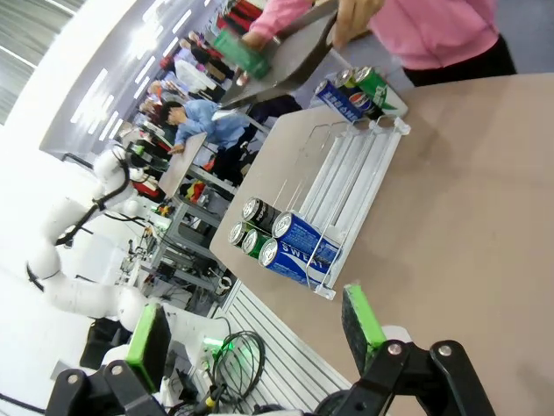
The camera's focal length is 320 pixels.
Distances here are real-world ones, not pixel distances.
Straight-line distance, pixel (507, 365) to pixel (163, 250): 2.7 metres.
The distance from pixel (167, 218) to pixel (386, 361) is 2.9 metres.
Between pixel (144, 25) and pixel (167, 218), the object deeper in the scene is pixel (144, 25).
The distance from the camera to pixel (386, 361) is 0.1 metres.
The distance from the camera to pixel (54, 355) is 2.8 metres.
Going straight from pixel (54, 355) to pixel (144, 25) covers 5.0 metres.
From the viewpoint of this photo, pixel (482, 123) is 0.5 metres away.
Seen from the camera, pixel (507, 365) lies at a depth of 0.3 metres.
